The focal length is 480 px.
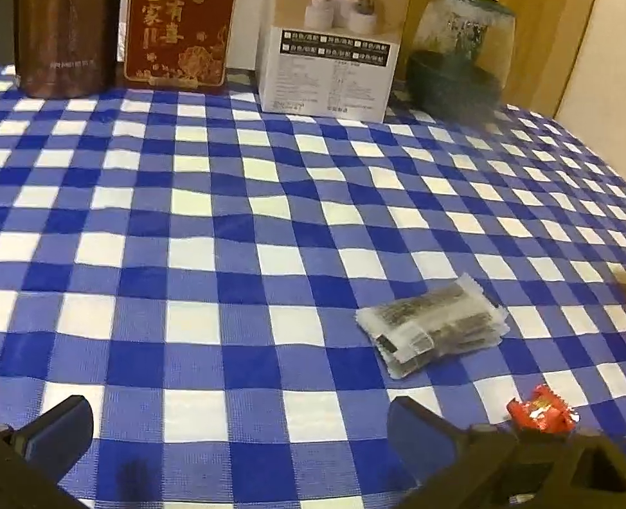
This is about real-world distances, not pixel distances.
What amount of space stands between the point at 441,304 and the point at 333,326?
0.213ft

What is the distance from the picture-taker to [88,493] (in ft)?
0.51

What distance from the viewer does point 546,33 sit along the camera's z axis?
0.64 metres

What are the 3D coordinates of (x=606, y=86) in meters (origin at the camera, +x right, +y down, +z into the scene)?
(0.481, -0.271, 0.634)

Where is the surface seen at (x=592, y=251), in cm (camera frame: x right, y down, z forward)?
(27.3, -0.7, 40.9)

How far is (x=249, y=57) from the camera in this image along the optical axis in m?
0.56

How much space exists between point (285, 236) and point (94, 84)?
283mm

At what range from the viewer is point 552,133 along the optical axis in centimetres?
67.4

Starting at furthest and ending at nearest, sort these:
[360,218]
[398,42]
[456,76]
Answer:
[456,76], [398,42], [360,218]

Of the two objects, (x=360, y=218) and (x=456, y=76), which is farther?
(x=456, y=76)

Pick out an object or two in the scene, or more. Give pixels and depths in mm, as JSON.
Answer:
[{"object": "checked table", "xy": [189, 238], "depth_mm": 294}, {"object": "red candy", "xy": [540, 417], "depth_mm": 219}]

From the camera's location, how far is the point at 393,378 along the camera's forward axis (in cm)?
24.4

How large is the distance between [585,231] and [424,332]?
0.30 m

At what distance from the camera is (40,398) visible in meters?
0.18

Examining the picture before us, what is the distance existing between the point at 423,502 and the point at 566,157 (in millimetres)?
663

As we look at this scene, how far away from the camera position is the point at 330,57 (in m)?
0.46

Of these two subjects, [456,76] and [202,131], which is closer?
[202,131]

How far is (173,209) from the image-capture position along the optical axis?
12.32 inches
